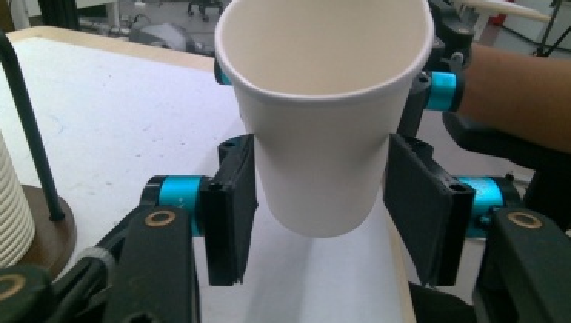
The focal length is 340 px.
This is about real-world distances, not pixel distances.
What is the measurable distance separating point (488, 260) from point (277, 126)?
0.061 metres

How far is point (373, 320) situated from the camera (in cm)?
20.2

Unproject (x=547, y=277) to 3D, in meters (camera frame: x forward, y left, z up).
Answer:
(0.052, -0.042, -0.018)

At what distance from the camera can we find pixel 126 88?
0.403 metres

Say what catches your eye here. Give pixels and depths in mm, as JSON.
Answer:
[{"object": "paper cup", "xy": [320, 151], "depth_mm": 99}]

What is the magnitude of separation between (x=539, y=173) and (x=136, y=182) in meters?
0.405

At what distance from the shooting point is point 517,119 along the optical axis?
0.291m

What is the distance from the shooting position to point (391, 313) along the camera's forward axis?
0.684 feet

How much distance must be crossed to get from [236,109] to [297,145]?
316 mm

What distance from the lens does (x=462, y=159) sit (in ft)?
5.589

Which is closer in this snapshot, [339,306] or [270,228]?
[339,306]

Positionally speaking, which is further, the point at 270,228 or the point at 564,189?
the point at 564,189

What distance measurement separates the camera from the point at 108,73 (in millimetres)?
432

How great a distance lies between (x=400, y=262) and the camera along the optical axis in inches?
9.62

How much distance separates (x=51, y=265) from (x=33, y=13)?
219.2cm

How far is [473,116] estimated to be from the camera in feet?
1.005

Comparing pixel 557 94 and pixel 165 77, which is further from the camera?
pixel 165 77

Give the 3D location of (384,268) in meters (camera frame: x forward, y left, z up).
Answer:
(0.237, -0.070, -0.076)
